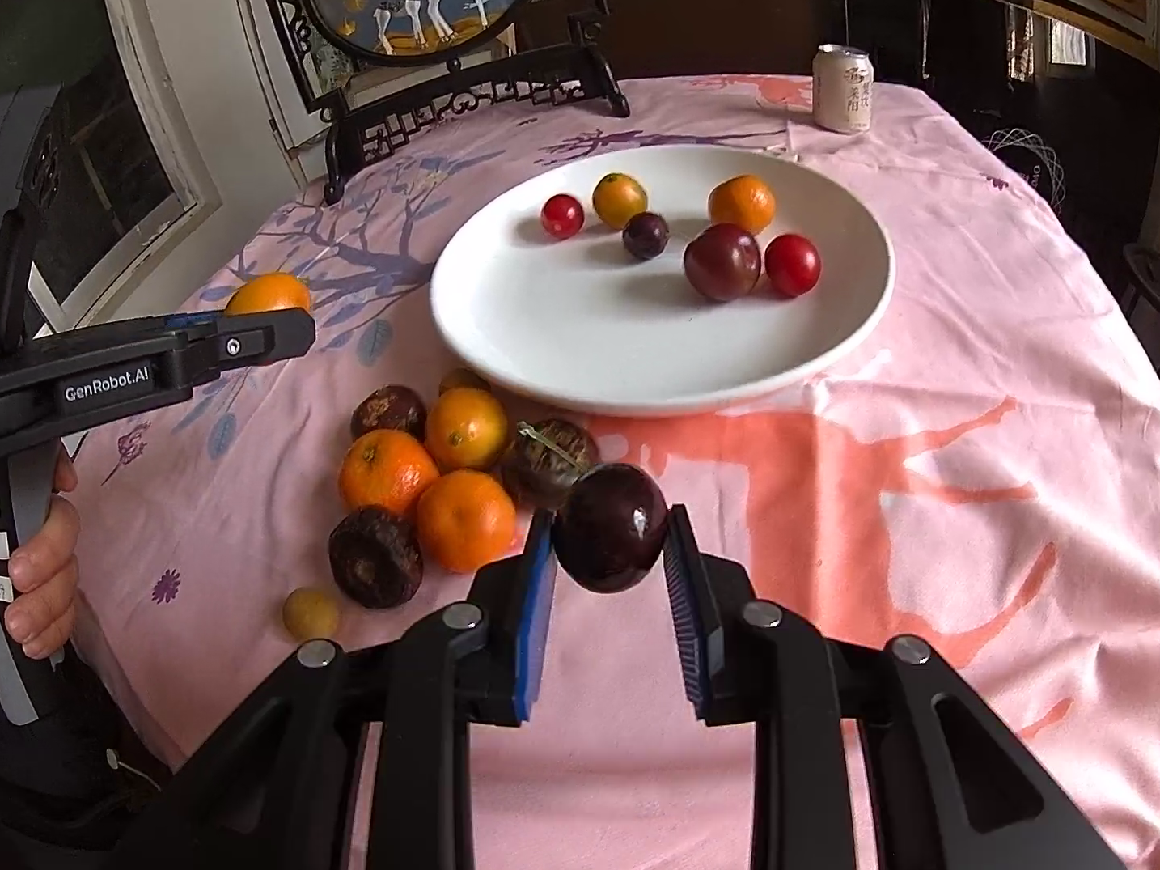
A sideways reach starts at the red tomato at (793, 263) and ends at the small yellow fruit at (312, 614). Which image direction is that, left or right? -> Left
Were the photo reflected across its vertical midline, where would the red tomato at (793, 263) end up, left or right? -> Left
